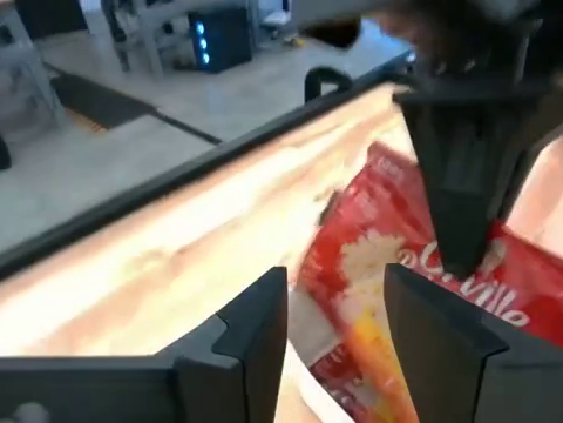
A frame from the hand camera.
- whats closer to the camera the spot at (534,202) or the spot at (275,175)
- the spot at (534,202)
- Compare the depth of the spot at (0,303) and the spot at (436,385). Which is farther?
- the spot at (0,303)
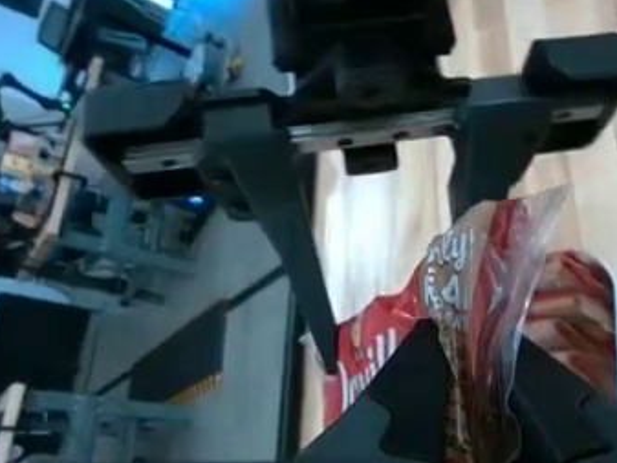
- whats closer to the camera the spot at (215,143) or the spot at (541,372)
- the spot at (541,372)
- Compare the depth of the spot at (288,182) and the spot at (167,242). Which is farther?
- the spot at (167,242)
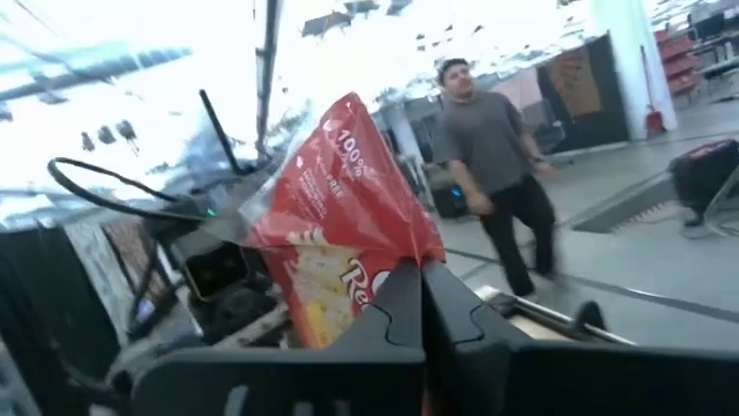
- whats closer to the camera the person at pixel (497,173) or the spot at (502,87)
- the person at pixel (497,173)
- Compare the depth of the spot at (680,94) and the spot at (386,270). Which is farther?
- the spot at (680,94)
